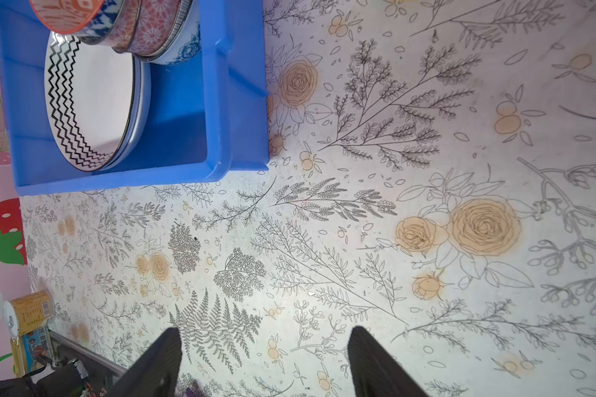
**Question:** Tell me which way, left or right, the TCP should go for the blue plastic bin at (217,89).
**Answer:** left

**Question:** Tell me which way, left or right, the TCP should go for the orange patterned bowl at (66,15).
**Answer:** left

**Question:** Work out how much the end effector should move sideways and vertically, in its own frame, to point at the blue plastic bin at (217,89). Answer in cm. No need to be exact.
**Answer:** left 3 cm, up 8 cm

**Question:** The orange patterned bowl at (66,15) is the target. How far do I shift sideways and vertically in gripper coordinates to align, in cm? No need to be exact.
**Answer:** left 16 cm, up 13 cm

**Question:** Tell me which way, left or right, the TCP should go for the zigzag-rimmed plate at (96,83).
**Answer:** left

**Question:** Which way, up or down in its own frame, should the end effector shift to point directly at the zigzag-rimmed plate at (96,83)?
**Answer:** up

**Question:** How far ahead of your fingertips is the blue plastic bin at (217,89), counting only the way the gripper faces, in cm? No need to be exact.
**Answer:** 11 cm

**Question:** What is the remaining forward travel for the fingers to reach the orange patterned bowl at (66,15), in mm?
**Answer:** 182 mm

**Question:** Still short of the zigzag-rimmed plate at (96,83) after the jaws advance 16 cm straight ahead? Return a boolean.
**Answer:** true

